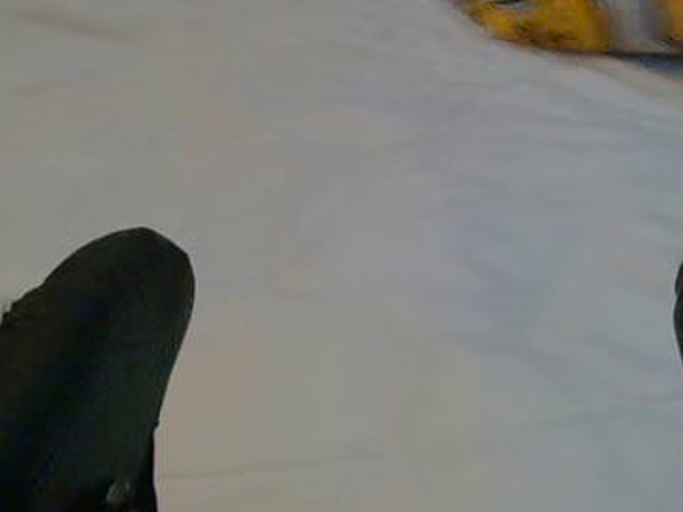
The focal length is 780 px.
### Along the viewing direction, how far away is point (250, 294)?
Point (250, 294) lies at roughly 14.0 in from the camera.

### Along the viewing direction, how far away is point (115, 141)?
Point (115, 141) lies at roughly 18.3 in from the camera.

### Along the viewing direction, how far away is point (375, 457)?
Point (375, 457) lies at roughly 11.3 in from the camera.

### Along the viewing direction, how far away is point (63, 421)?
Point (63, 421) lies at roughly 2.6 in from the camera.

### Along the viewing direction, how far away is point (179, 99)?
Point (179, 99) lies at roughly 19.5 in from the camera.

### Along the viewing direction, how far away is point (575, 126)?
Point (575, 126) lies at roughly 17.3 in from the camera.

